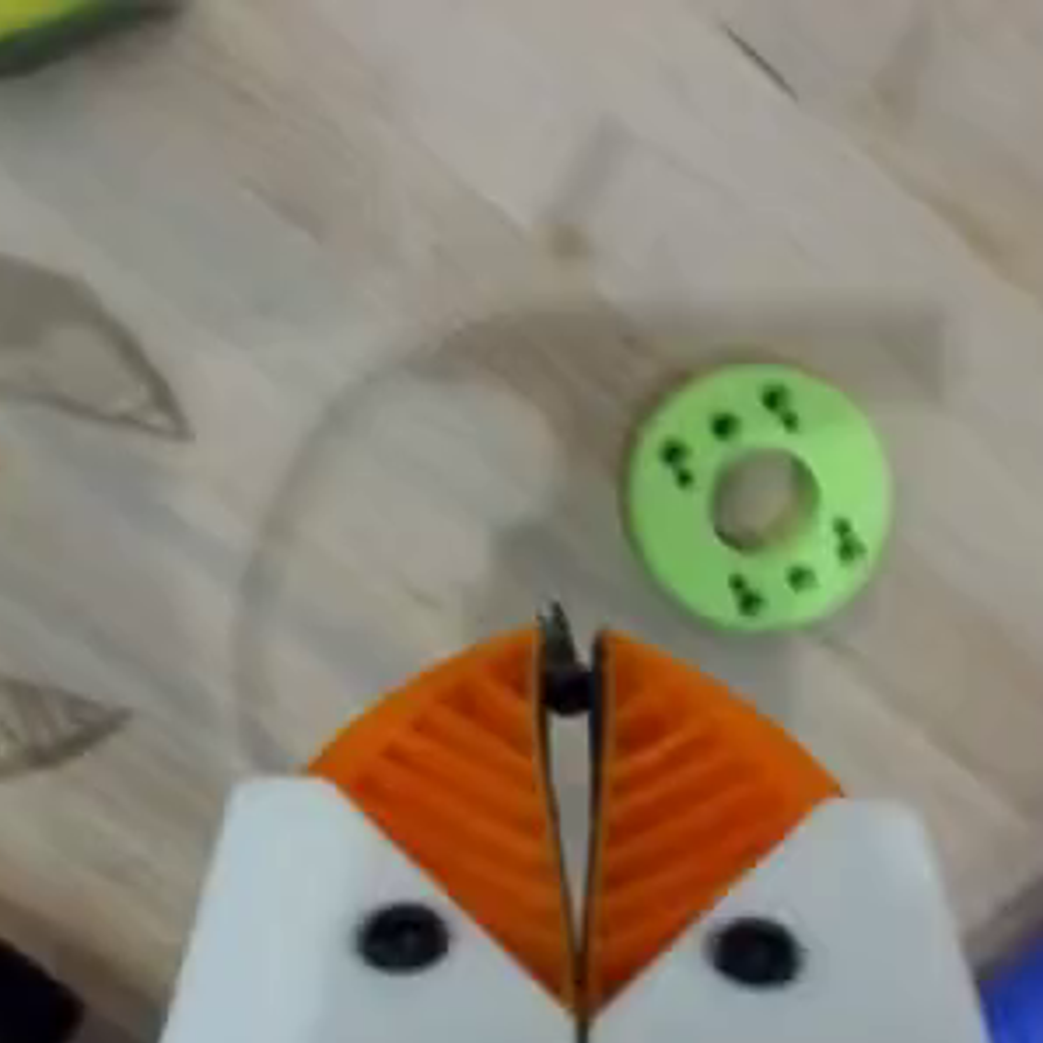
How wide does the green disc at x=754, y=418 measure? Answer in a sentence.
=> The real-world width of the green disc at x=754, y=418 is close to 8.9 cm.
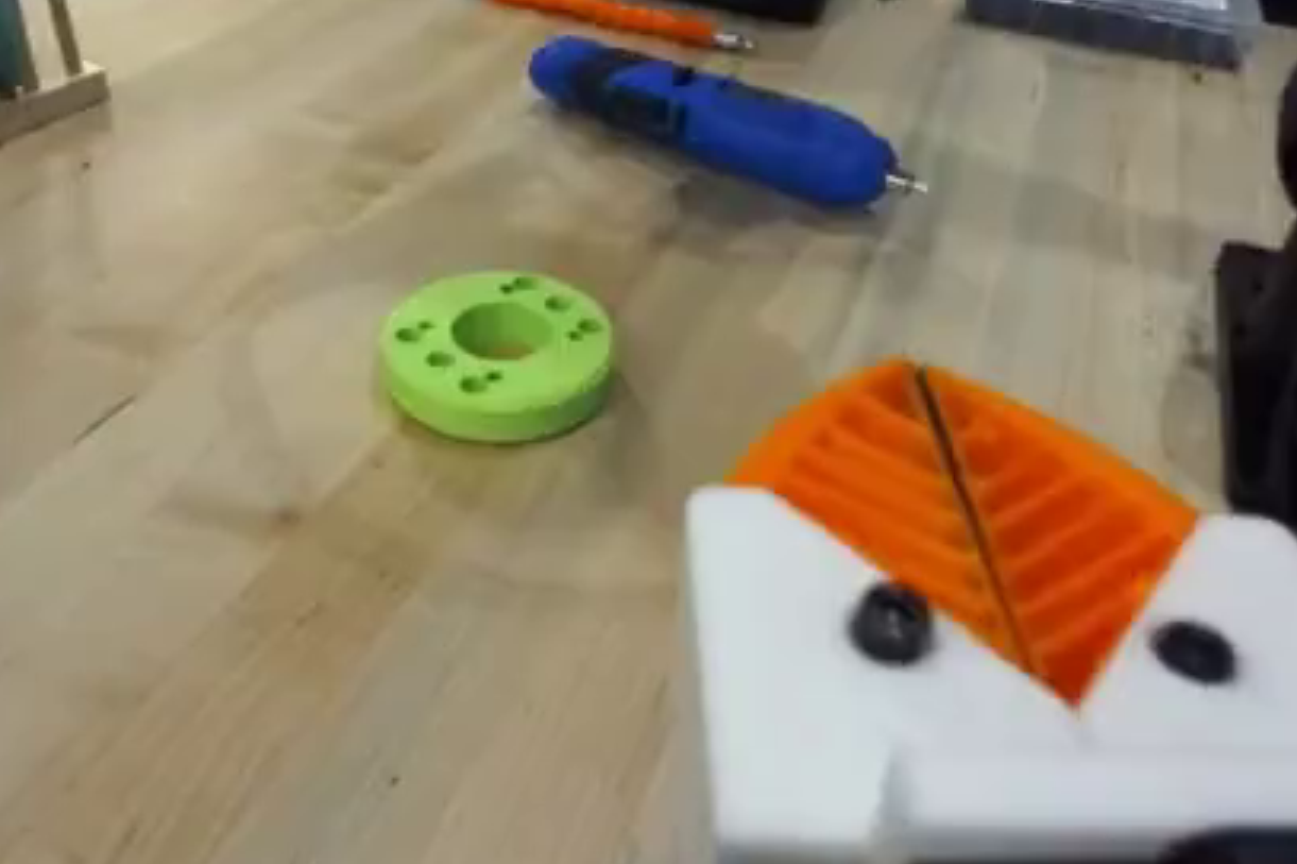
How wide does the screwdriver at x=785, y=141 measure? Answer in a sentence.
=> The real-world width of the screwdriver at x=785, y=141 is close to 4.3 cm.
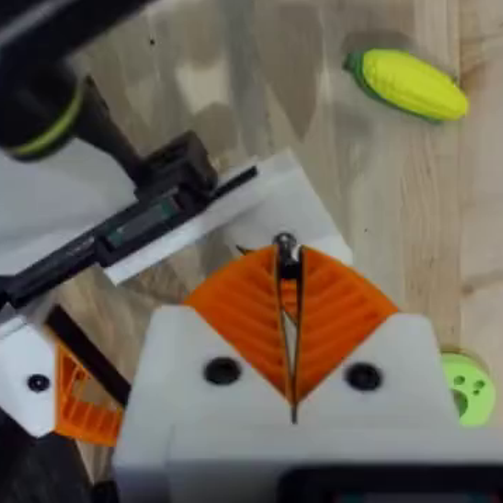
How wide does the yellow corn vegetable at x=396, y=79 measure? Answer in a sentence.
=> The real-world width of the yellow corn vegetable at x=396, y=79 is close to 3.3 cm.
